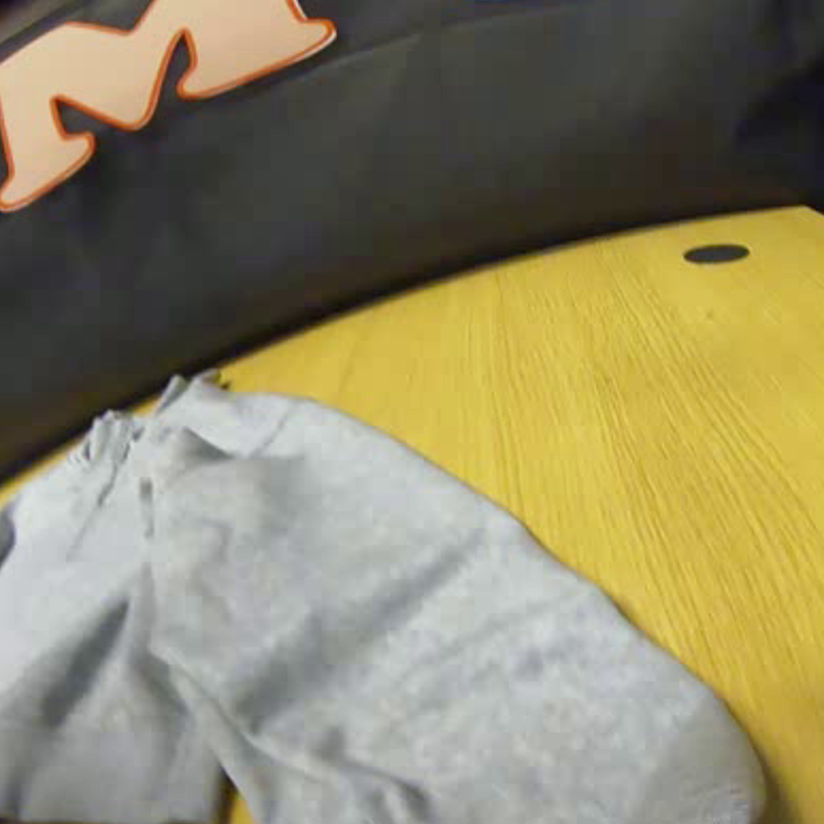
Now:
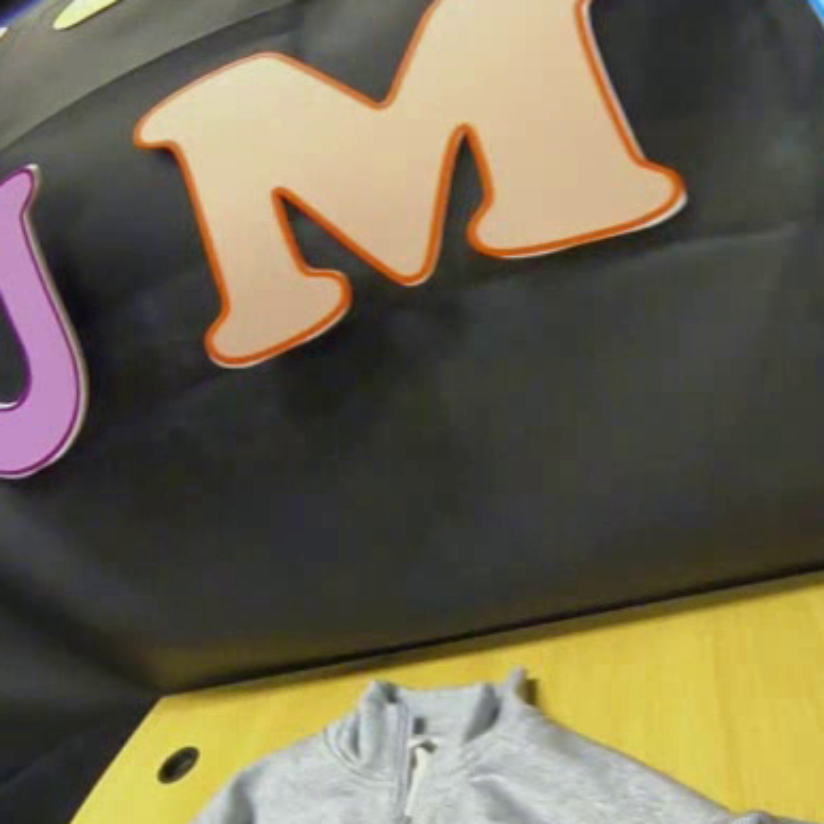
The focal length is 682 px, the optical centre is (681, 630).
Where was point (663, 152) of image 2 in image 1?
[323, 10]
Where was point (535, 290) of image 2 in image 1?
[223, 112]
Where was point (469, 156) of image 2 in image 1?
[183, 45]
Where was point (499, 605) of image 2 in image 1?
[205, 335]
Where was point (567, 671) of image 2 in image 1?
[245, 381]
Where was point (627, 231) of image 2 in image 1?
[290, 62]
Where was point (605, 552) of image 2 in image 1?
[276, 286]
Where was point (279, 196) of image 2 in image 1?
[55, 100]
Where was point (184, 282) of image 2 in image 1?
out of view
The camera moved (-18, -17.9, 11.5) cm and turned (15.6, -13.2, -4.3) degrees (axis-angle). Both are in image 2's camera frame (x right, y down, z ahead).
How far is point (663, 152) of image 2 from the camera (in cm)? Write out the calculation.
Match in image 1: (323, 10)
Lens distortion: too large to triangulate
Depth ≈ 37.3 cm
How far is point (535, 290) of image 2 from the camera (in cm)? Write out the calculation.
Match in image 1: (223, 112)
Lens distortion: too large to triangulate
Depth ≈ 43.1 cm
